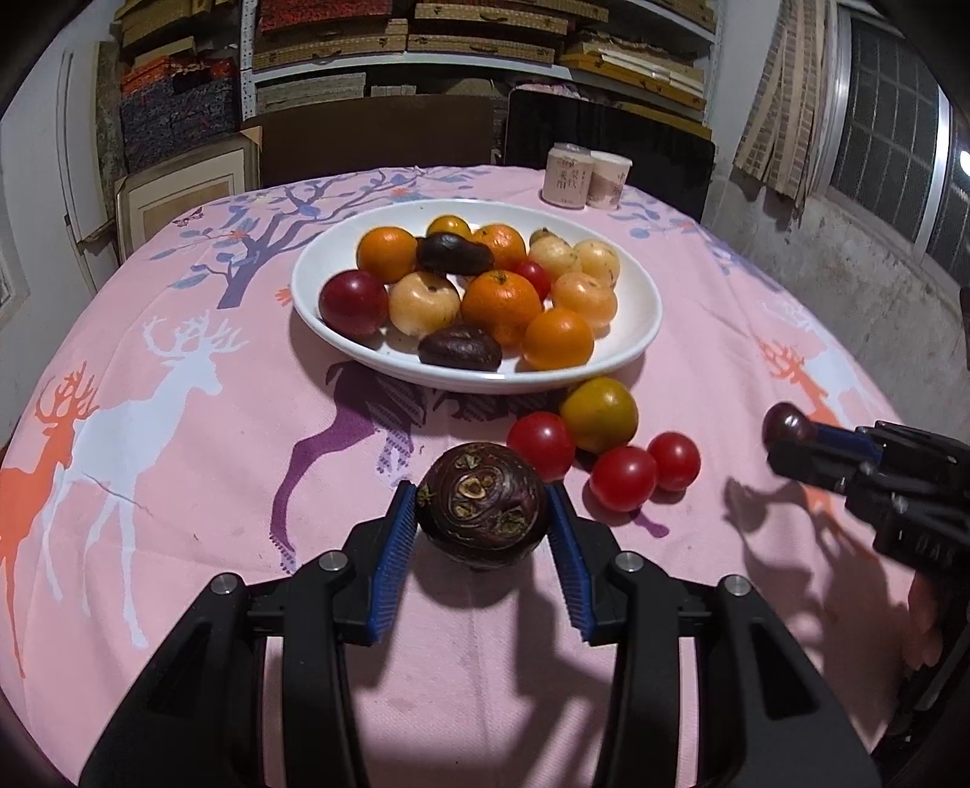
- If a sonar at the camera pinged, whose echo would come back last, the dark brown fruit at column 483, row 510 or the paper cup at column 611, row 168?
- the paper cup
- Switching sharp focus from the paper cup at column 611, row 168 to the dark brown fruit at column 483, row 510, should the focus distance move nearer or farther?
- nearer
